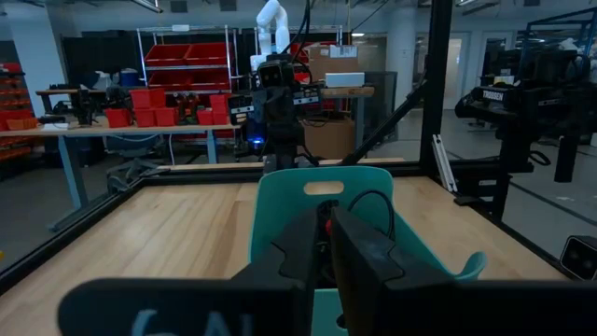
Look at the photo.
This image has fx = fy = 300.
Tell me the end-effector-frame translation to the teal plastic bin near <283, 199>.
left: 3.8 centimeters, down: 13.9 centimeters and forward: 31.5 centimeters

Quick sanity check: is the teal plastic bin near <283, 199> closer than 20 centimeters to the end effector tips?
no

